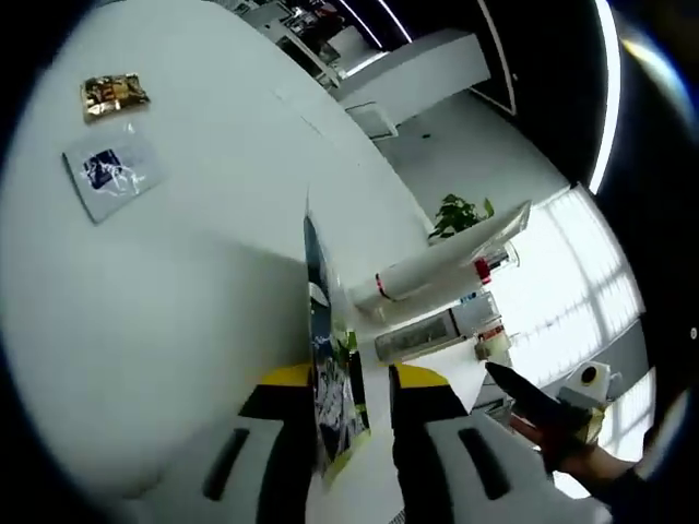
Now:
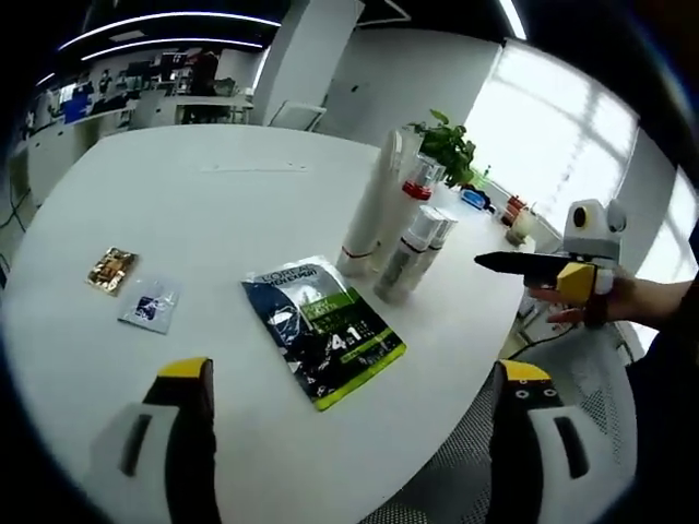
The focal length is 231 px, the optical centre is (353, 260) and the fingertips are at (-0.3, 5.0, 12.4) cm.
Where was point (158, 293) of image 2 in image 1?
[131, 162]
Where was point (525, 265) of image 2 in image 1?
[522, 393]
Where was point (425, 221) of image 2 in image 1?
[484, 308]
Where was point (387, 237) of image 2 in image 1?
[422, 296]
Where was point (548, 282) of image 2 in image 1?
[530, 418]
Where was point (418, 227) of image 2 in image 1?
[471, 310]
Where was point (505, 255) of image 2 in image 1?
[514, 376]
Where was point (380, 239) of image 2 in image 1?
[414, 292]
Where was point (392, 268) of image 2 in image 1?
[418, 332]
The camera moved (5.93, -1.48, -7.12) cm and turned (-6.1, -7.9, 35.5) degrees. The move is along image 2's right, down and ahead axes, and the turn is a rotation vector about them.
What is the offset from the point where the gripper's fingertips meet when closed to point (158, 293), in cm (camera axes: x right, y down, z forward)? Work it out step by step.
Match in image 1: (131, 162)
Lens distortion: too large to triangulate
Depth ≈ 16.9 cm
Right of the camera ≈ -19.7 cm
Down from the camera ≈ 3.3 cm
From the fingertips = (right, down, depth) − fingertips = (-19.7, 3.3, 16.9) − (-0.3, 5.0, 12.4) = (-19.4, -1.7, 4.5) cm
If I closed now, would that point be between the fingertips? no
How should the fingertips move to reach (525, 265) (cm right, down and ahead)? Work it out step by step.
Match in image 1: (522, 393)
Lens distortion: too large to triangulate
Depth ≈ 23.0 cm
Right of the camera ≈ 21.5 cm
Down from the camera ≈ 0.6 cm
From the fingertips = (right, down, depth) − fingertips = (21.5, 0.6, 23.0) − (-0.3, 5.0, 12.4) = (21.8, -4.4, 10.6) cm
If I closed now, would that point be between the fingertips? no
